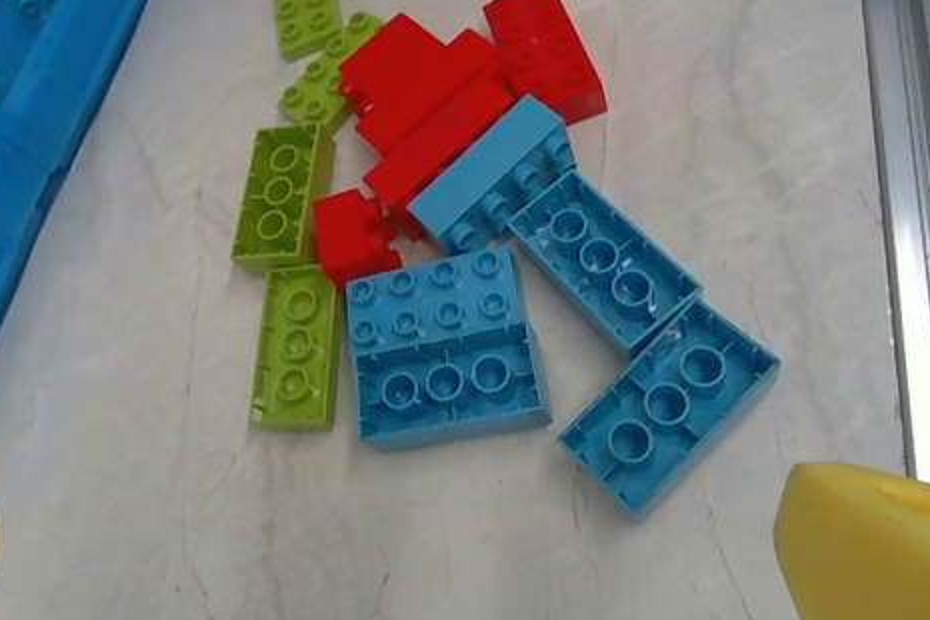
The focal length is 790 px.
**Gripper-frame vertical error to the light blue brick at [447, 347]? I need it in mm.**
down 90 mm

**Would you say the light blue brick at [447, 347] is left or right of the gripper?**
right

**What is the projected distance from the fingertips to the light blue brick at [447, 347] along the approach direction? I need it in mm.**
157 mm

